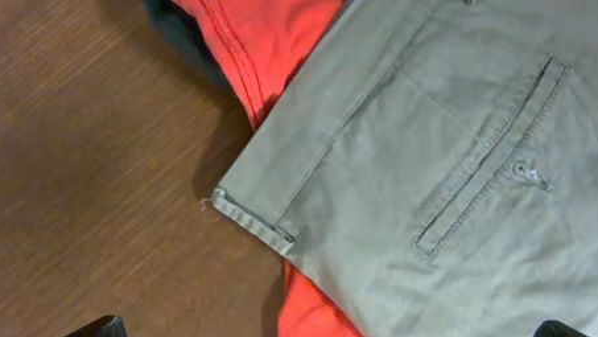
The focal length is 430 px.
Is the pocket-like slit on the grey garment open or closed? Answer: The slit on the grey garment looks closed.
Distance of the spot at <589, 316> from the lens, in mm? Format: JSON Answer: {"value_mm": 226}
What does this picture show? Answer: It shows a close view from above of grey-green and red clothes laid on a brown wood-look surface.
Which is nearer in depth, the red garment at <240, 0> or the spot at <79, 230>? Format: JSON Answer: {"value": "red garment at <240, 0>"}
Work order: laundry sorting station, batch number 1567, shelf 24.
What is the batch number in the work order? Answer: Batch number 1567
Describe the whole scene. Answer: A grey-green garment with stitched seams lies over a bright red piece of clothing on a brown wooden surface. Some dark fabric shows beside the red cloth near the top. Two dark tips, probably the gripper's, poke in at the bottom corners.
